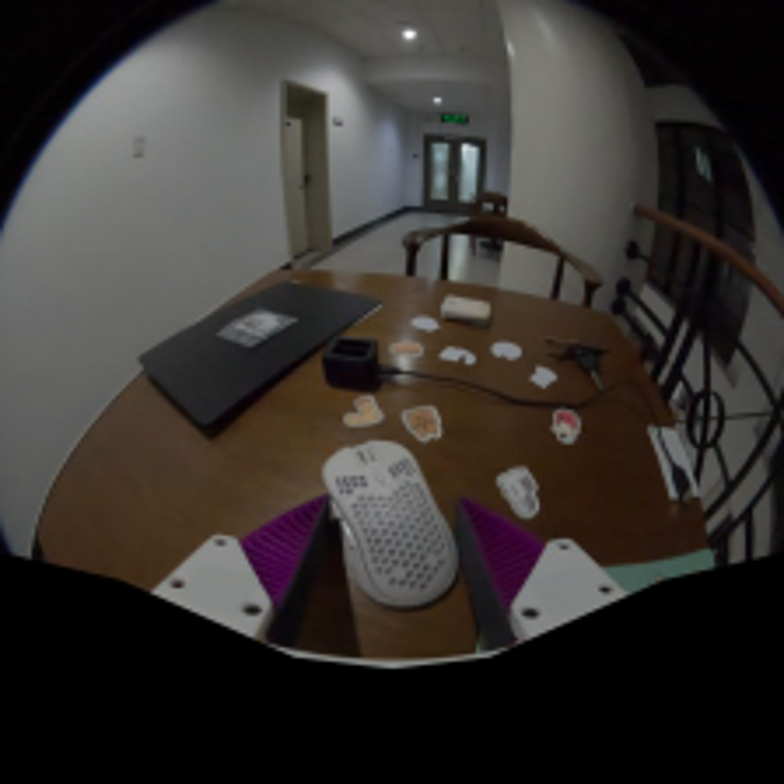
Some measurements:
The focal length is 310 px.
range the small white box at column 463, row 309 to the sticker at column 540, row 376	15 cm
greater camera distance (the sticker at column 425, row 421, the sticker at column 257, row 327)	the sticker at column 257, row 327
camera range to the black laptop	31 cm
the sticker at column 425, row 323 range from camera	41 cm
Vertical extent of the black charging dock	3 cm
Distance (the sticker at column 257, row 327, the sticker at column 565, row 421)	39 cm
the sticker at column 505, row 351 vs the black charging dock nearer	the black charging dock
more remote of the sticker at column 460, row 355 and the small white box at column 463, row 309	the small white box
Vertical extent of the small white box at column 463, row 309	2 cm
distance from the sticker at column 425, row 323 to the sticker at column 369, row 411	18 cm
